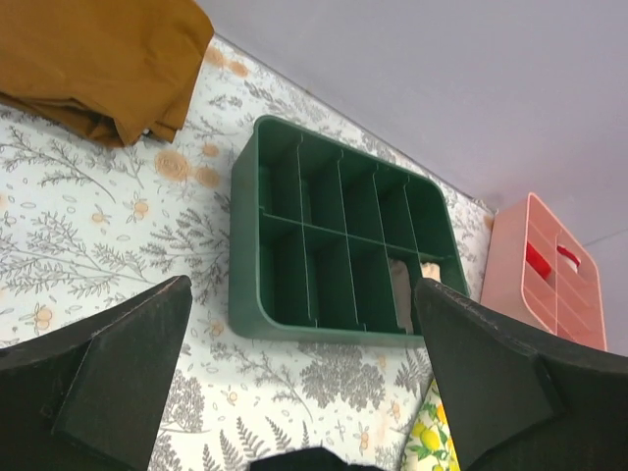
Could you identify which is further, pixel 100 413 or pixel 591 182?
pixel 591 182

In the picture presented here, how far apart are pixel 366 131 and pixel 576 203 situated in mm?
490

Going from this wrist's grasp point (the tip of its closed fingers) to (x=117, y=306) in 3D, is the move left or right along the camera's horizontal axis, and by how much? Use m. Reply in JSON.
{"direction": "left", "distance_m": 0.052}

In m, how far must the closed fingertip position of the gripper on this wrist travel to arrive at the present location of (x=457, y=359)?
0.06

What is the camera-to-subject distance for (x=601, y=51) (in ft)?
1.71

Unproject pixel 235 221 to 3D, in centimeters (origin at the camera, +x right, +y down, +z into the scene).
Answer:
(-7.7, -1.9, 41.5)

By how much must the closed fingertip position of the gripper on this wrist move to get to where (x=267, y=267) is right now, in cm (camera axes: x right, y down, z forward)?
(-4.2, 1.4, 28.2)

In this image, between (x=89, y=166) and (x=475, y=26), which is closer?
(x=89, y=166)

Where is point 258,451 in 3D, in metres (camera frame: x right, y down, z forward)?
(-0.044, 0.197, 0.353)

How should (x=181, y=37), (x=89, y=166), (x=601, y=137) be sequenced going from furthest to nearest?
(x=601, y=137) → (x=181, y=37) → (x=89, y=166)

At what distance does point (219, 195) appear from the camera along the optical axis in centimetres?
44.3

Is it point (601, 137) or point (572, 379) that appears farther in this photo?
point (601, 137)

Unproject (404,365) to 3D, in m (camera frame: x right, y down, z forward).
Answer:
(0.127, 0.164, 0.497)

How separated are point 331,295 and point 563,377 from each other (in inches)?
14.60

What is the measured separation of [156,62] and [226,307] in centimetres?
27.7

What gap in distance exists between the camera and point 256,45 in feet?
1.88

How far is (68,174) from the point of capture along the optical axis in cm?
35.8

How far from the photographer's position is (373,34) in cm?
54.2

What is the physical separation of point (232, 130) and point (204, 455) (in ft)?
1.20

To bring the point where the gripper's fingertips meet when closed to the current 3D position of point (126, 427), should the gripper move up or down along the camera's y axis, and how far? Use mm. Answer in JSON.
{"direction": "down", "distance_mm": 30}

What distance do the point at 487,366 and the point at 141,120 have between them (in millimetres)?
371

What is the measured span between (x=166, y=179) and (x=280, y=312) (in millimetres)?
188

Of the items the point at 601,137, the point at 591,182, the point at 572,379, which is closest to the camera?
the point at 572,379

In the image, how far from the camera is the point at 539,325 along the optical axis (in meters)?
0.57

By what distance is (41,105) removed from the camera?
348 millimetres

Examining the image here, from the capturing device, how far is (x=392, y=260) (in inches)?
19.09

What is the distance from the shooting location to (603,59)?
0.53 m
